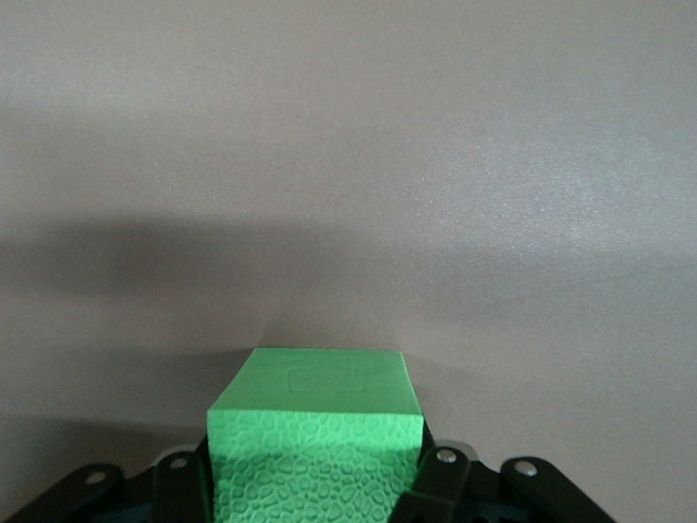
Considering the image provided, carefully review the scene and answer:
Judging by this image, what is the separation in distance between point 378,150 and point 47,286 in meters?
0.147

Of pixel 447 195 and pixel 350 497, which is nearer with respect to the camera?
pixel 350 497

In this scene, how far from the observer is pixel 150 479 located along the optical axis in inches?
4.44

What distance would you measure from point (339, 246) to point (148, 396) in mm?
102

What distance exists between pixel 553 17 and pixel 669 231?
0.096m

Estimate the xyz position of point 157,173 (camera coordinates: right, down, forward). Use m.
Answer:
(-0.078, -0.036, 0.168)

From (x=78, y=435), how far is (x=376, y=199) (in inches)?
6.29

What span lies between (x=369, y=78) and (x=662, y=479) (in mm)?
205

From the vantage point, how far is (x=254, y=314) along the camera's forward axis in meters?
0.172

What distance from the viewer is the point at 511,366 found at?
17.3 cm

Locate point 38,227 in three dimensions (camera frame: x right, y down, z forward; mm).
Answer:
(-128, -15, 171)

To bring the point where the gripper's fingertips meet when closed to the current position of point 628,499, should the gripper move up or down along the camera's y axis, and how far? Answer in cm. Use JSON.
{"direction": "down", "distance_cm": 4.0}

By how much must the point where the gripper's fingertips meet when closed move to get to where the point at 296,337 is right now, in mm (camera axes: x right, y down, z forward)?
(-11, -29, 9)

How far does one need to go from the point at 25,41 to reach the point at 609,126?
232mm

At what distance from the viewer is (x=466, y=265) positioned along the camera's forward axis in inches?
6.68

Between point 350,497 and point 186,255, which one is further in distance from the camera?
point 186,255

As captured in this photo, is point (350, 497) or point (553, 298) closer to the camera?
point (350, 497)

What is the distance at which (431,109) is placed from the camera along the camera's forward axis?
0.165 meters

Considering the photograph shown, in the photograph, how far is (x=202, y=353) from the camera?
174mm

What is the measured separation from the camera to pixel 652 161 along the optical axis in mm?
165

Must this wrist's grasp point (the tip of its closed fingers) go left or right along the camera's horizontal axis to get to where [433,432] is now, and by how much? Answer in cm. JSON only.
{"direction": "right", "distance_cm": 4.5}

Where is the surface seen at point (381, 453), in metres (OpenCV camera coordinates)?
(0.008, 0.051, 0.113)

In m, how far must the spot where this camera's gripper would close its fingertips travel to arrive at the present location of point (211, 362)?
0.051

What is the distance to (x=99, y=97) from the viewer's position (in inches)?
6.54

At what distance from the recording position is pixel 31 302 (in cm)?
17.3
